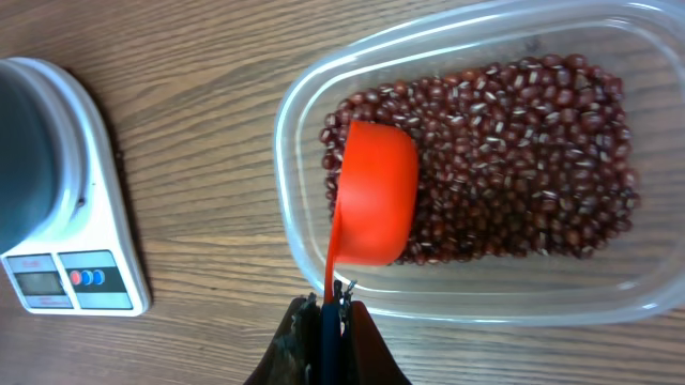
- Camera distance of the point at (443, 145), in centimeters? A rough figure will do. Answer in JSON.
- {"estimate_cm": 17}
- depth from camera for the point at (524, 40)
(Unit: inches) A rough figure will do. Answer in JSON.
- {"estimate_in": 7}
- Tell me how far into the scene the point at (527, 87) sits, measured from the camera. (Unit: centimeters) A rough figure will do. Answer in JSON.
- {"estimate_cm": 15}
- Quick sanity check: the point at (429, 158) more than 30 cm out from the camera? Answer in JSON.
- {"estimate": false}
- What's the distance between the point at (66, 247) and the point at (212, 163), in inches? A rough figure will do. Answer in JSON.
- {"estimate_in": 6}
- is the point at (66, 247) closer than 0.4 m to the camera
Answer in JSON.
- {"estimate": true}
